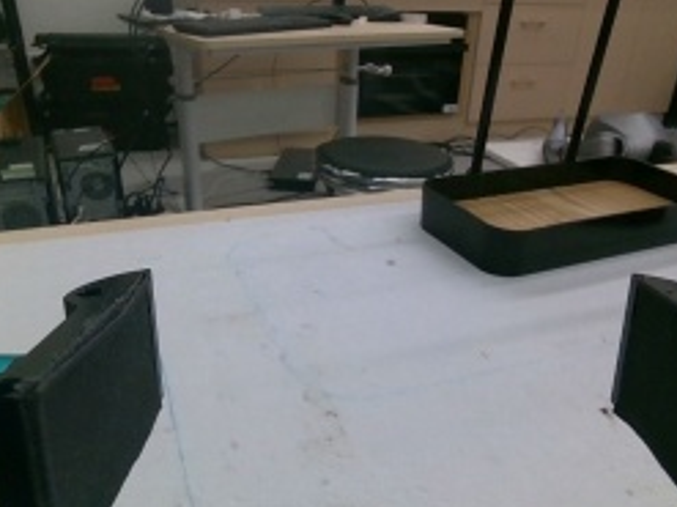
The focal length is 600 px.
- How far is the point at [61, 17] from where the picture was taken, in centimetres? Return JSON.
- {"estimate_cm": 273.1}
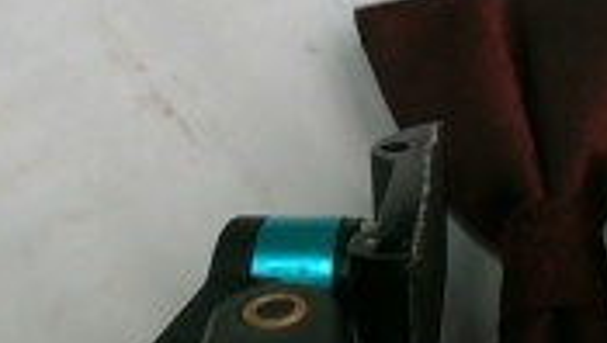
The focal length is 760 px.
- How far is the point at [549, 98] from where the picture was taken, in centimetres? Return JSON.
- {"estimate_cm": 10.2}
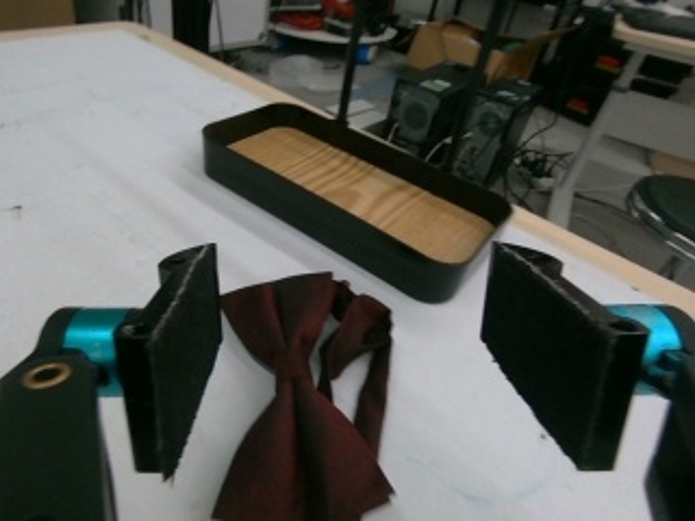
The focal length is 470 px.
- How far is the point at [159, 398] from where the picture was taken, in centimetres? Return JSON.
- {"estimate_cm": 6.8}
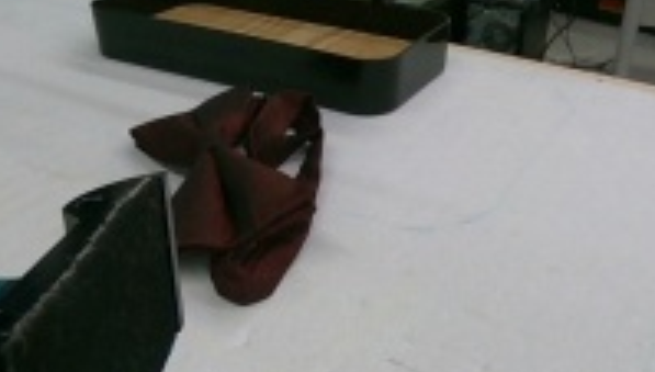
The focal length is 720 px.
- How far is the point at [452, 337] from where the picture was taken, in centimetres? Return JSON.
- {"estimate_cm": 21.5}
